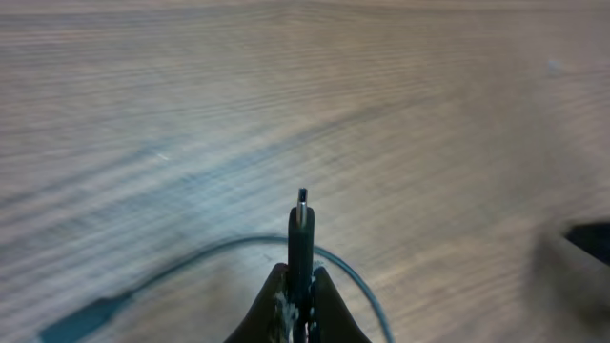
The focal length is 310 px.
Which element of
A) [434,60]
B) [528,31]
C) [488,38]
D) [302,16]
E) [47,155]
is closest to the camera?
[47,155]

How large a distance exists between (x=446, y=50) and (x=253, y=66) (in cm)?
19.2

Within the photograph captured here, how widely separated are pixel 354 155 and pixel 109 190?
157 mm

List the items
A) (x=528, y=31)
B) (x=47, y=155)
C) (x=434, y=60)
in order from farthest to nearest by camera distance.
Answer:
(x=528, y=31), (x=434, y=60), (x=47, y=155)

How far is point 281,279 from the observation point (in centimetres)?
8.0

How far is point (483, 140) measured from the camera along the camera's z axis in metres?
0.277

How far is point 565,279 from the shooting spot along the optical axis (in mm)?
261

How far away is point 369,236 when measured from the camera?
21.2 centimetres

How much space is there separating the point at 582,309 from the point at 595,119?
0.709 ft

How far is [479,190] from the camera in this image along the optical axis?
25.7cm

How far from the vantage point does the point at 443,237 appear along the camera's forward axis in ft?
0.761

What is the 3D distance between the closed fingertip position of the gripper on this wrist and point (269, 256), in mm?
96

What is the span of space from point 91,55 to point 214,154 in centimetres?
9.6

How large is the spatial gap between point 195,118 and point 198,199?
53 mm

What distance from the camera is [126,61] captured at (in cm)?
19.4

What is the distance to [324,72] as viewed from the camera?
0.241 m

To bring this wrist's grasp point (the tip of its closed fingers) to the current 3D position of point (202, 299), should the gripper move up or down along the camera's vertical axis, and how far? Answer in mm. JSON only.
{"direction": "down", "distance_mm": 36}

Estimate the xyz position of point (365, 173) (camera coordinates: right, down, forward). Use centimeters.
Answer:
(4.3, 0.1, 22.6)

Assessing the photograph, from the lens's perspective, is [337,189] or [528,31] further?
[528,31]

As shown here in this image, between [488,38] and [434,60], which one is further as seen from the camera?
[488,38]

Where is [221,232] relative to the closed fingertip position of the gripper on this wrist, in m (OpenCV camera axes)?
(-0.049, 0.001, 0.088)

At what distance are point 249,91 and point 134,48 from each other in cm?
7.7

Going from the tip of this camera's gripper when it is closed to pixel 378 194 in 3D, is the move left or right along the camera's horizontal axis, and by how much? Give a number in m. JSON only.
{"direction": "right", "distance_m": 0.053}

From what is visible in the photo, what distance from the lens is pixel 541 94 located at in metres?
0.326

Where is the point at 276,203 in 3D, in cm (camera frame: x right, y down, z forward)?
(-1.9, 2.0, 19.9)

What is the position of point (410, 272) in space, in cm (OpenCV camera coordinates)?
(7.2, 7.0, 21.5)

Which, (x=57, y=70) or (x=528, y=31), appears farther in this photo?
(x=528, y=31)
